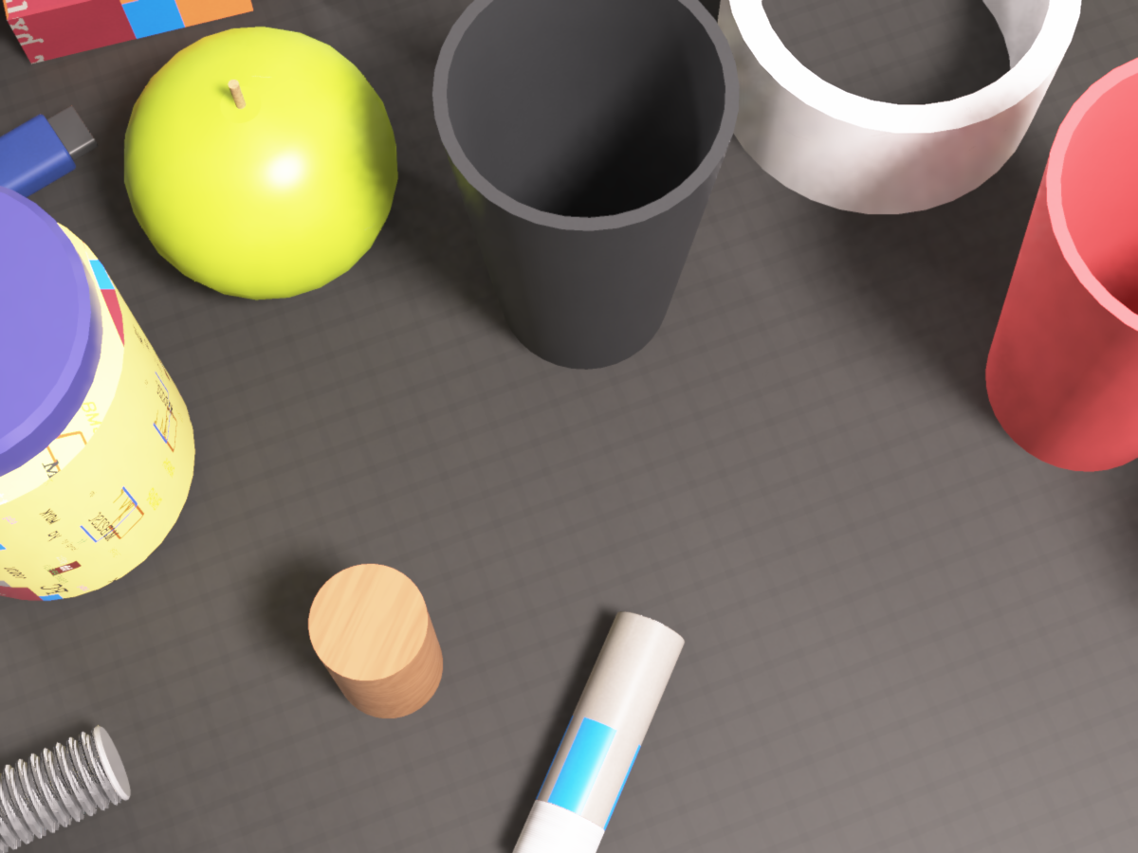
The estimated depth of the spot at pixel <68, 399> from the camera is 39.1 centimetres.
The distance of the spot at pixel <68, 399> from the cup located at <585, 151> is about 15.4 centimetres.
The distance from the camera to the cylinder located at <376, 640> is 42.5 centimetres.
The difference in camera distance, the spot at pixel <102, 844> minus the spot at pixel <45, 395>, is 7.5 centimetres.
